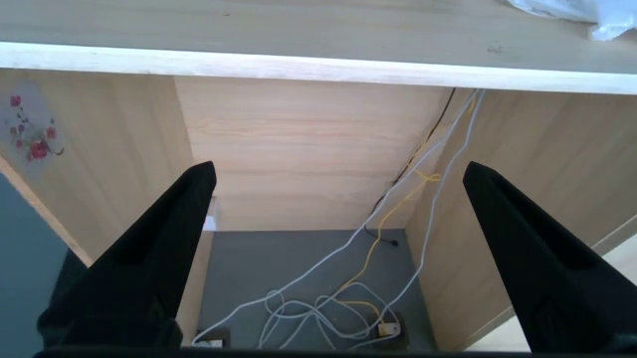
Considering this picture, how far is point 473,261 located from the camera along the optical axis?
0.84 metres

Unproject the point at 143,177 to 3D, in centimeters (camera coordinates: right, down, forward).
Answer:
(-32.1, -2.3, 59.3)

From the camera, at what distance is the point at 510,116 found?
0.70 meters

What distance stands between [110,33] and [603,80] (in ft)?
1.31

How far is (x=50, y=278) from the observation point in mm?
1046

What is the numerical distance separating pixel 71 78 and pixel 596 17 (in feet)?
1.86

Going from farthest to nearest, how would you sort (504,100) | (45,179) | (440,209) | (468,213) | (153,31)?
(440,209), (468,213), (504,100), (45,179), (153,31)

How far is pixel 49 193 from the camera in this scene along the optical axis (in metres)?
0.36

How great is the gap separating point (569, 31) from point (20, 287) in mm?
1438

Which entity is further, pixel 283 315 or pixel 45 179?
pixel 283 315

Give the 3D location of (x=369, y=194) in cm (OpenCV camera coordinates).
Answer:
(16.8, 1.6, 108.9)

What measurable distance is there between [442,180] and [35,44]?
0.94 m

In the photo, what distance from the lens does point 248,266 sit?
110.2 cm

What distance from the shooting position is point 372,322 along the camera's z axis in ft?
3.42

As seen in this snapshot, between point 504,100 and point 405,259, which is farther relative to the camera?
point 405,259

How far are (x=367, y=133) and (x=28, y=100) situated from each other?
0.71 m

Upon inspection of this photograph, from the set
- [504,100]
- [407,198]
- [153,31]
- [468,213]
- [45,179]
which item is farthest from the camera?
[407,198]

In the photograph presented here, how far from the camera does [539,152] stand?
0.63 metres

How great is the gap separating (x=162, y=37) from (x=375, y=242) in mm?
1050

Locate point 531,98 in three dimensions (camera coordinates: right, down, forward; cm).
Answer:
(42.5, -18.4, 64.9)

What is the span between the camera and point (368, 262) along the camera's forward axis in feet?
3.76

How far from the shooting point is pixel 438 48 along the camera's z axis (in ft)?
0.88

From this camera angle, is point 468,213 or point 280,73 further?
point 468,213
